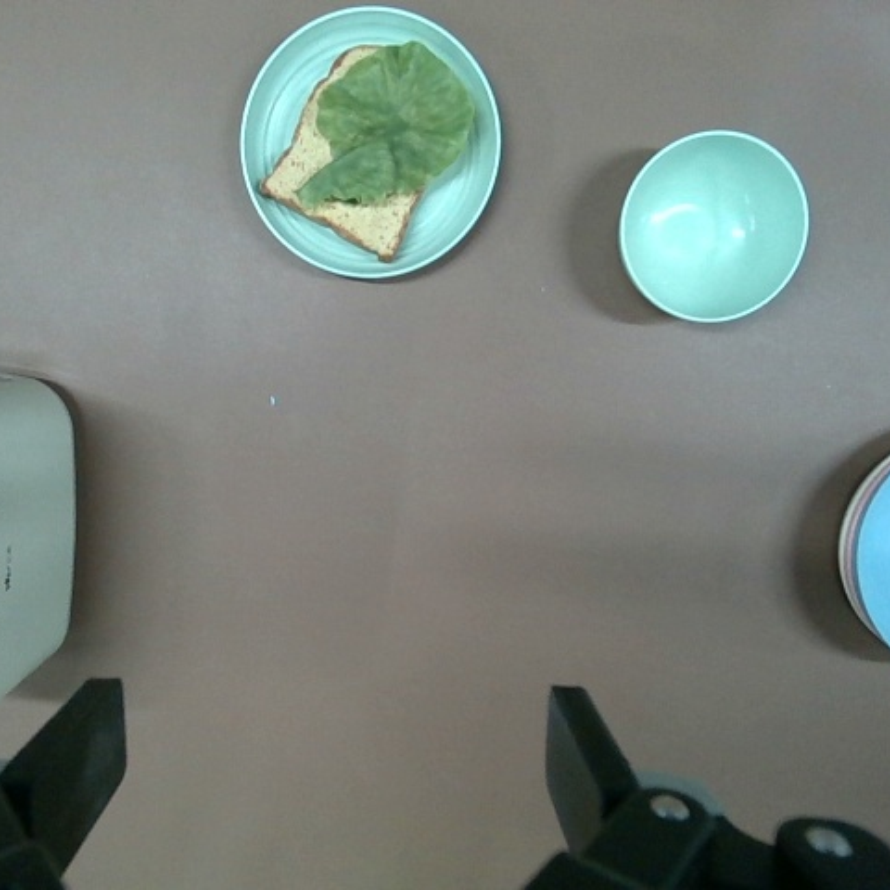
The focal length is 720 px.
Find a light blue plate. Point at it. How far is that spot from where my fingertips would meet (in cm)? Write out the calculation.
Where the fingertips would meet: at (337, 724), depth: about 16.4 cm
Light blue plate: at (453, 204), depth: about 56.4 cm
Forward = object depth - fingertip depth = 56.4 - 16.4 = 40.0 cm
Right of the fingertips: about 6.6 cm
Down from the fingertips: about -25.7 cm
Total distance = sqrt(forward^2 + right^2 + down^2) = sqrt(40.0^2 + 6.6^2 + (-25.7)^2) = 48.0 cm
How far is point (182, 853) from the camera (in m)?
0.66
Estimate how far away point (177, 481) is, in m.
0.61
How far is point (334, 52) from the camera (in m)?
0.55
